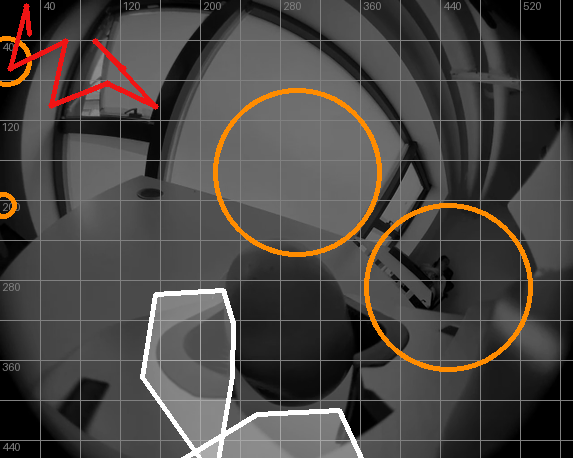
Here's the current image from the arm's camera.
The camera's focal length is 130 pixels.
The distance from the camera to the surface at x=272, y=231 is thirty-eight centimetres.
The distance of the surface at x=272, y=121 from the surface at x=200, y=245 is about seventy-two centimetres.
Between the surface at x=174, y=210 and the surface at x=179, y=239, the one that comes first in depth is the surface at x=179, y=239.
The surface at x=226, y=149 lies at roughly sixty-one centimetres from the camera.
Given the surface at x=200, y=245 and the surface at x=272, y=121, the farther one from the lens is the surface at x=272, y=121.
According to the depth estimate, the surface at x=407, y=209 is one hundred thirty-seven centimetres from the camera.
